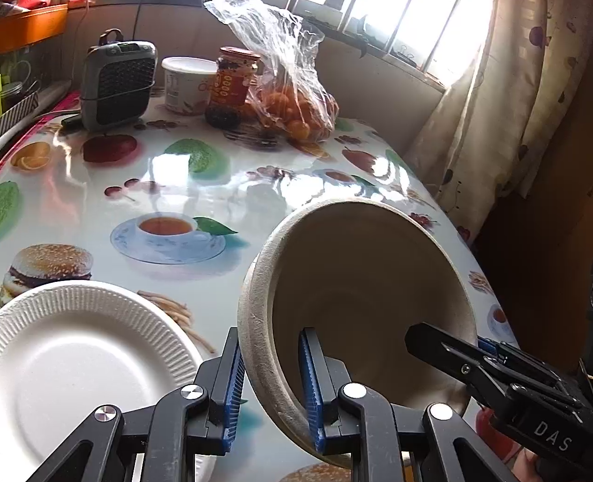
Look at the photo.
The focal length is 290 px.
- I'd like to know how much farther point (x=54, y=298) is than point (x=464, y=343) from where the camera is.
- 0.8 inches
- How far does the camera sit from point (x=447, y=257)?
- 6.1 inches
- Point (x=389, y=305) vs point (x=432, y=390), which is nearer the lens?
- Point (x=432, y=390)
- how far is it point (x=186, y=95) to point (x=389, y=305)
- 17.4 inches
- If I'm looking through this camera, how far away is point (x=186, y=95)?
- 16.2 inches
